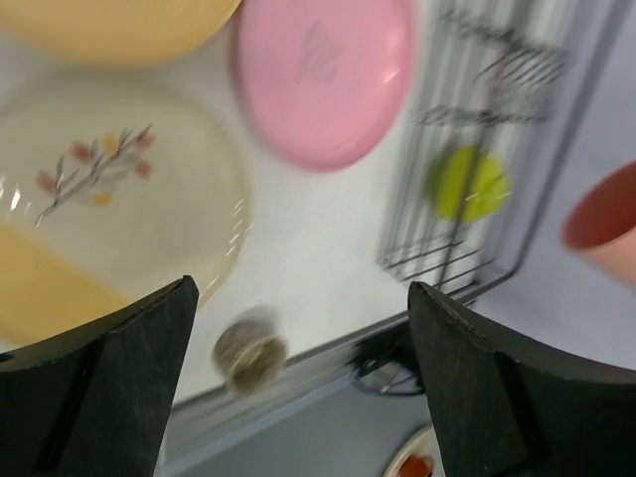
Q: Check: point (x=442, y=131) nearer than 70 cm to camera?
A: yes
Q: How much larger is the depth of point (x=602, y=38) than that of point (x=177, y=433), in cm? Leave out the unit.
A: 22.1
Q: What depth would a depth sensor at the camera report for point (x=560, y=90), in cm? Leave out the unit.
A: 68.5
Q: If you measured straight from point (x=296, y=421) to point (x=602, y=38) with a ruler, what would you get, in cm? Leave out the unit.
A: 78.0
